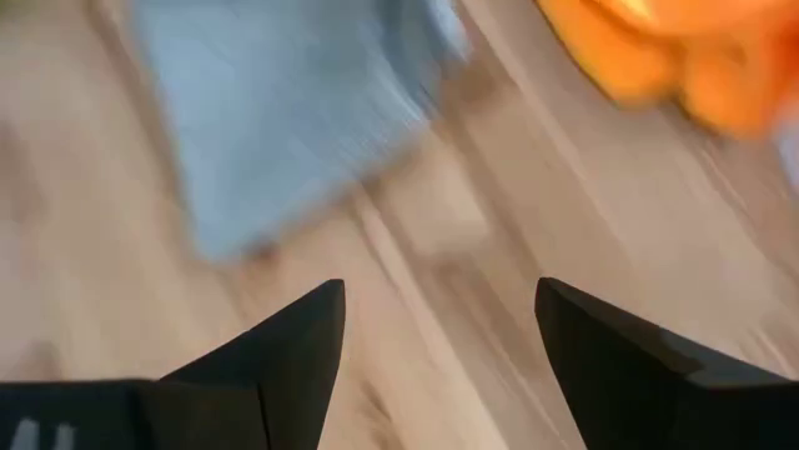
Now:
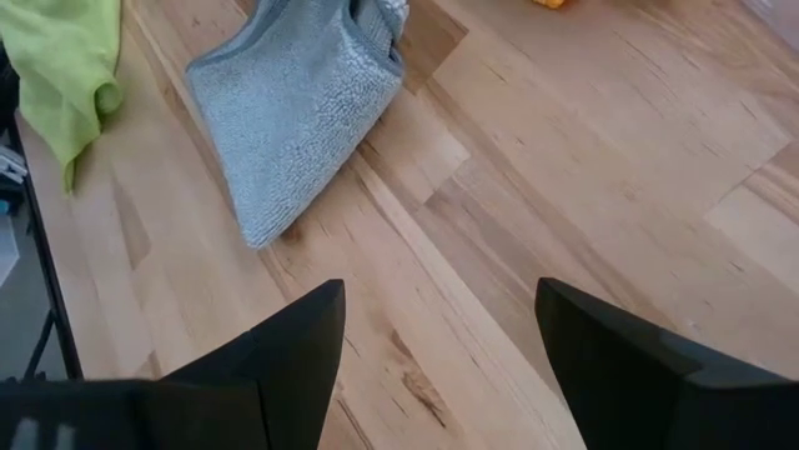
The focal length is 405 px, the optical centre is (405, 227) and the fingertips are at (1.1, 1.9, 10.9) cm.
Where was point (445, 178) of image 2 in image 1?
[461, 249]
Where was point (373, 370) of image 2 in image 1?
[340, 421]
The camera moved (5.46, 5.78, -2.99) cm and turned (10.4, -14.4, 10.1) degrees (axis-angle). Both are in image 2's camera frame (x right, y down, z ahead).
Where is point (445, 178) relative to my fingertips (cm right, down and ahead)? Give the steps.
In image 1: (461, 249)
Lens distortion: small
Corrected for the turn = (461, 249) rotated by (-10.4, 14.4, -10.1) degrees = (584, 308)
Disparity in x = 584 - 445 = 139 px
Pixels from centre = 584 - 405 = 179 px
Depth = (focal length * move right - pixels from centre * move ahead) / disparity = (405 * 5.46 - 179 * (-2.99)) / 139 = (2211.3 - (-535.21)) / 139 = 2746.51 / 139 = 19.8 cm
Right of the camera = (x - centre x) * depth / focal length = (445 - 405) * 19.8 / 405 = 2.0 cm
Down from the camera = (y - centre y) * depth / focal length = (178 - 227) * 19.8 / 405 = -2.4 cm
From the fingertips = (right, down, depth) - fingertips = (2.0, -2.4, 19.8) - (1.1, 1.9, 10.9) = (0.9, -4.3, 8.9) cm
Is that point where the fingertips would close? no
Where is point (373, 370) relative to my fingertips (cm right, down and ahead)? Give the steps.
In image 1: (340, 421)
Lens distortion: small
Corrected for the turn = (340, 421) rotated by (-10.4, 14.4, -10.1) degrees = (487, 522)
Disparity in y = 522 - 370 = 152 px
Pixels from centre = 522 - 227 = 295 px
Depth = (focal length * move down - pixels from centre * move ahead) / disparity = (405 * 5.78 - 295 * (-2.99)) / 152 = (2340.9 - (-882.05)) / 152 = 3222.95 / 152 = 21.2 cm
Right of the camera = (x - centre x) * depth / focal length = (373 - 405) * 21.2 / 405 = -1.7 cm
Down from the camera = (y - centre y) * depth / focal length = (370 - 227) * 21.2 / 405 = 7.5 cm
From the fingertips = (right, down, depth) - fingertips = (-1.7, 7.5, 21.2) - (1.1, 1.9, 10.9) = (-2.8, 5.6, 10.3) cm
Is that point where the fingertips would close? no
